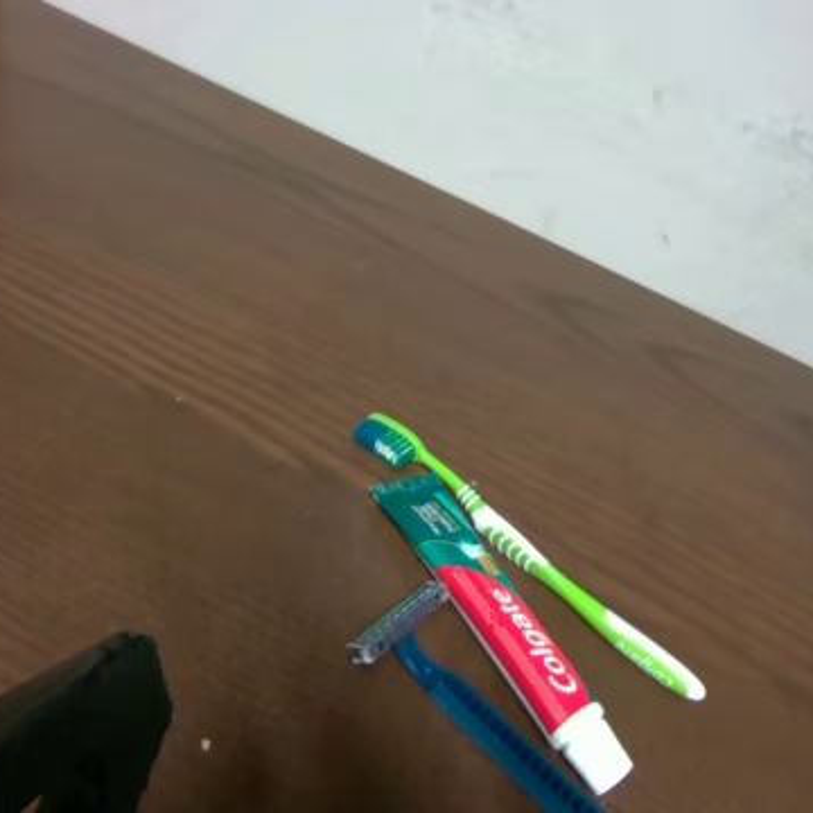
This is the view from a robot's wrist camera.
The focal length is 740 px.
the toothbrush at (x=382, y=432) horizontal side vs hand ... left
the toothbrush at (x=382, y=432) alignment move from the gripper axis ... left by 51 mm, down by 84 mm
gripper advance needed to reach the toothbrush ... 224 mm
